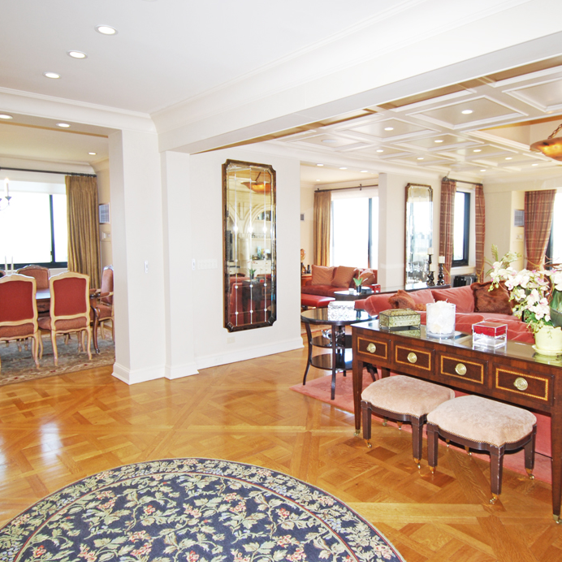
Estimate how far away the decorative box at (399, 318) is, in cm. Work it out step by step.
Edges: (378, 319), (420, 319)
Real size ≈ 29.9 cm
Apparent size = 420 - 378 = 42 px
Focal length ≈ 460 px
Depth = focal length * real size / apparent size = 460 * 29.9 / 42 = 327.5 cm
